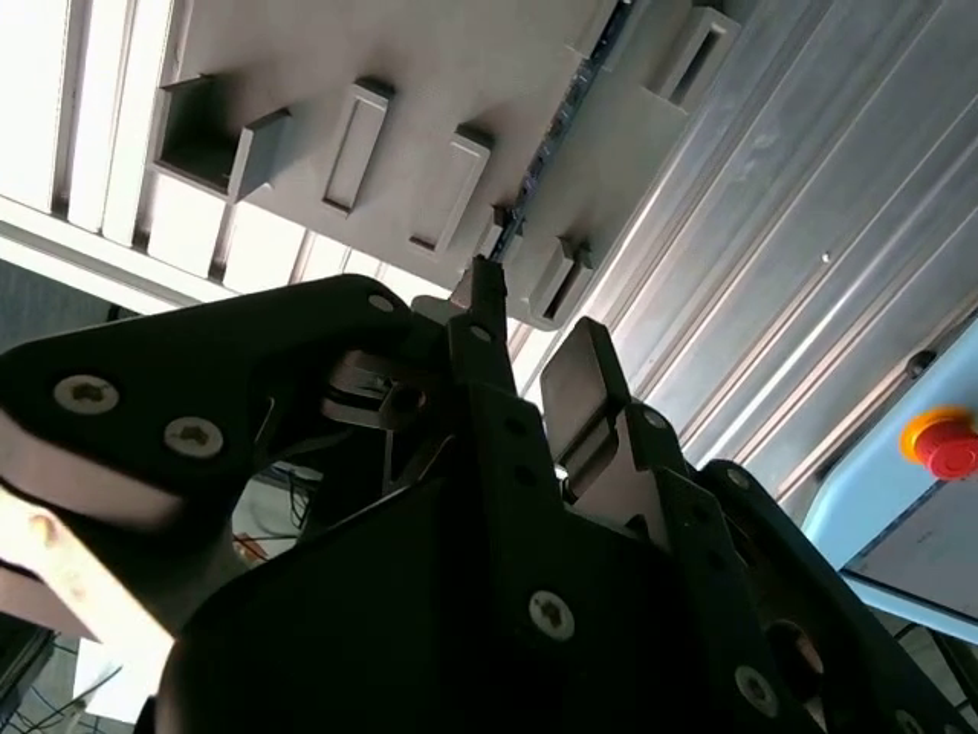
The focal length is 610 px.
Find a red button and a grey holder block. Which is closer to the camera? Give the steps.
Red button: pixel (945, 447), depth: about 29.5 cm
Grey holder block: pixel (211, 159), depth: about 26.2 cm
Comparison: 26.2 < 29.5
Answer: grey holder block
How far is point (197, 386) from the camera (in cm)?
7.8
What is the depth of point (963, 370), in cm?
29.4
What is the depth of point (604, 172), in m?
0.277
